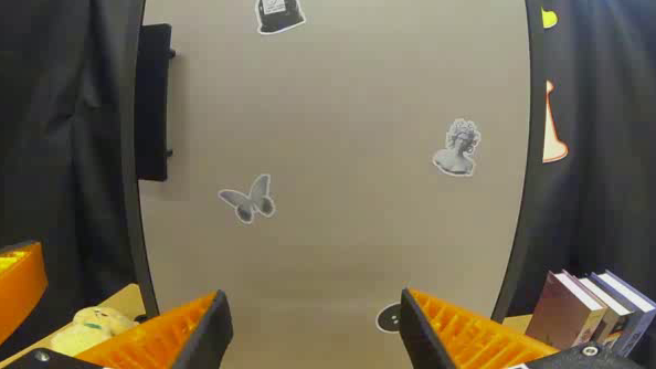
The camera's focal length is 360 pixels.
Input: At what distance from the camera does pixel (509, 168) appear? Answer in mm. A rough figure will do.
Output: 279 mm.
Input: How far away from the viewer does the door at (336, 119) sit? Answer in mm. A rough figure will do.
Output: 283 mm.
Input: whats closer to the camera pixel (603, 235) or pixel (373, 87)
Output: Pixel (373, 87).
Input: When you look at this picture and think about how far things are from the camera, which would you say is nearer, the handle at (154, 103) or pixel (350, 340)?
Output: The handle at (154, 103).
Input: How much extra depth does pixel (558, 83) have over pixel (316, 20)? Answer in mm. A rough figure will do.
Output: 680 mm.
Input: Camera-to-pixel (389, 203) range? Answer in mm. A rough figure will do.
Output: 299 mm.
